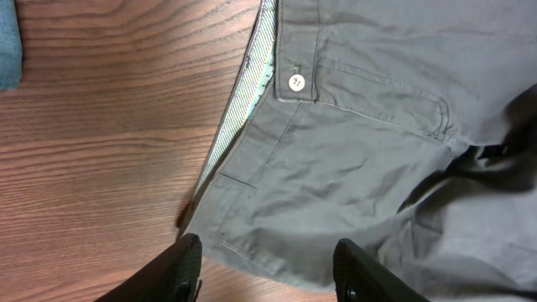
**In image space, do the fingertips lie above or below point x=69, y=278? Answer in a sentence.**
The fingertips appear above point x=69, y=278 in the photo.

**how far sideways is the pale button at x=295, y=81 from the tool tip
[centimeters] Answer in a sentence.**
The off-center distance of the pale button at x=295, y=81 from the gripper centerline is 2.5 centimeters right.

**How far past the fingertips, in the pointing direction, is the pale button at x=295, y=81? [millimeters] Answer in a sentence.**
The approach-axis offset between the TCP and the pale button at x=295, y=81 is 191 millimeters.

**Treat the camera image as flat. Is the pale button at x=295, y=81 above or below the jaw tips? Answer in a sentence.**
In the camera image, the pale button at x=295, y=81 is above the jaw tips.

